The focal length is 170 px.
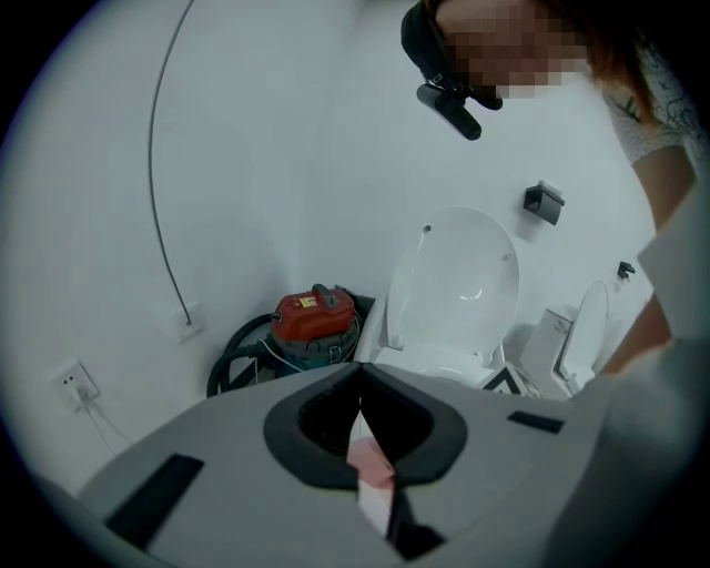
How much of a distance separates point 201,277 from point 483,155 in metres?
1.171

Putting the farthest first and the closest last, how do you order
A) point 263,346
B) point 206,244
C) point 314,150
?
point 314,150 > point 263,346 > point 206,244

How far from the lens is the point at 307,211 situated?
806 millimetres

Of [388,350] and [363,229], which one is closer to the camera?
[388,350]

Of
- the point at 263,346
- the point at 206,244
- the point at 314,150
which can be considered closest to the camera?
the point at 206,244

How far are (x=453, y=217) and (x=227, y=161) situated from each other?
66.0cm

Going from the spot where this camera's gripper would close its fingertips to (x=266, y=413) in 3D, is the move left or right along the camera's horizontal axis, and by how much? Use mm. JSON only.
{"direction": "left", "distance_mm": 44}

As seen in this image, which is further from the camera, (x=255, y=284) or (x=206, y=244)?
(x=255, y=284)

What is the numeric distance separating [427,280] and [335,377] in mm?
399

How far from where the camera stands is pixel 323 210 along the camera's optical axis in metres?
0.785

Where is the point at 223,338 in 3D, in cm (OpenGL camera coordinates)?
(-46.9, -20.0, -48.3)

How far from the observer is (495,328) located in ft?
1.291

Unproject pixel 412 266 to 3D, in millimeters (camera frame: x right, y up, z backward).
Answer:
(144, 40, -422)

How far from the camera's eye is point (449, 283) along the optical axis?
420 mm

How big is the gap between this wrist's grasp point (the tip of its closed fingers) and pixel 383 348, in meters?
0.311

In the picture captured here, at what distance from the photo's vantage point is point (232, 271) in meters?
0.492

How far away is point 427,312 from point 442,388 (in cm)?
39.3

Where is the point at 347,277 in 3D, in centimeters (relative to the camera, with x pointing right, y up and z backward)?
(-4.6, 2.2, -84.6)

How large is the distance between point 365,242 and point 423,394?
0.756 m

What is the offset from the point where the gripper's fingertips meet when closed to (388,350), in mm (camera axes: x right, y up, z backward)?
(71, -115, -284)

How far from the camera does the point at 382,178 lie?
2.257ft

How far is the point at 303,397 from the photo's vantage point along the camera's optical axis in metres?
0.065

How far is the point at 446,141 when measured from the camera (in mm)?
569

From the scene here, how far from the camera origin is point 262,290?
67.7 centimetres

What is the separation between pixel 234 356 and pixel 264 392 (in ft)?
1.868

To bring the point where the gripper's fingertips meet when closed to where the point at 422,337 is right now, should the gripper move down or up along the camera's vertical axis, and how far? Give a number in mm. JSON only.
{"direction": "down", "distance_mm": 101}

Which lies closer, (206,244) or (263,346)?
(206,244)
